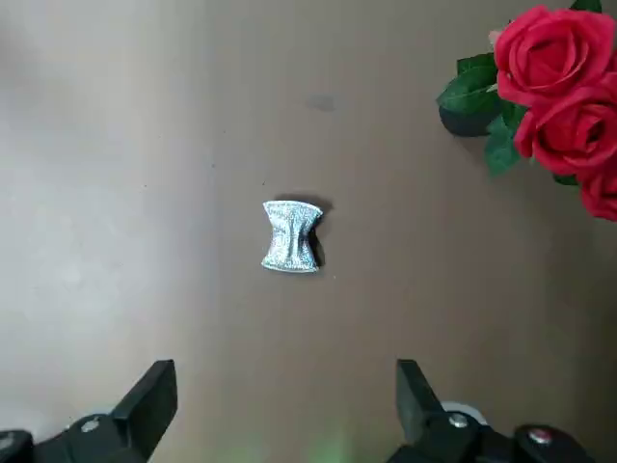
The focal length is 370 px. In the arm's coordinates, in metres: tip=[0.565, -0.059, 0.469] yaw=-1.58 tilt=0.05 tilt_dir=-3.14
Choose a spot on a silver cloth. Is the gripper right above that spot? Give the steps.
Silver cloth: at (291, 236)
Where the gripper would land: (305, 221)
Error right in the picture ~ -0.021 m
Error up in the picture ~ -0.025 m
Picture right, in the arm's axes = (cos(yaw), sin(yaw)) = (cos(-1.58), sin(-1.58)) = (-0.009, -1.000)
Picture up, in the arm's axes = (-sin(yaw), cos(yaw)) = (1.000, -0.009)
Move = error right * picture right + error up * picture up = -0.021 * (-0.009, -1.000) + (-0.025) * (1.000, -0.009) = (-0.025, 0.021) m
Target = tip + move = (0.565, -0.059) + (-0.025, 0.021) = (0.540, -0.038) m
Length of the move = sqrt((-0.025)**2 + 0.021**2) = 0.033 m
Lined up (within 0.02 m)? 0.033 >= 0.02, so no
